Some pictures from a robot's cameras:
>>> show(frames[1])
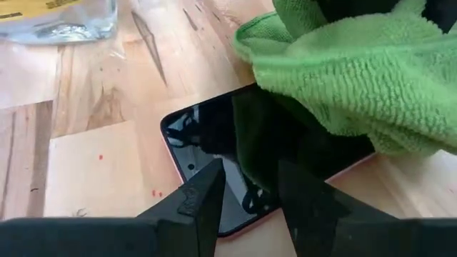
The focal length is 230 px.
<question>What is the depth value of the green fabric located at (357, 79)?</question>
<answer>The green fabric located at (357, 79) sits about 8 cm away.</answer>
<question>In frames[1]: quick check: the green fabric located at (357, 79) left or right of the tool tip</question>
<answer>right</answer>
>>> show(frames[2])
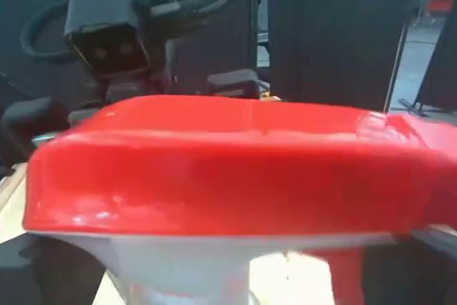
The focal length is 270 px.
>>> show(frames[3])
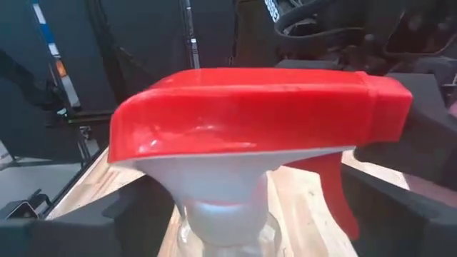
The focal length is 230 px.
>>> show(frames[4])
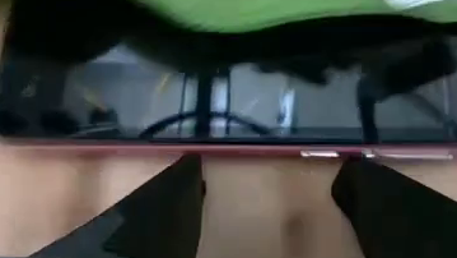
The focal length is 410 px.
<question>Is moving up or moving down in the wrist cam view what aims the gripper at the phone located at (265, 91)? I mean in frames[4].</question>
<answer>Nudge it up.</answer>
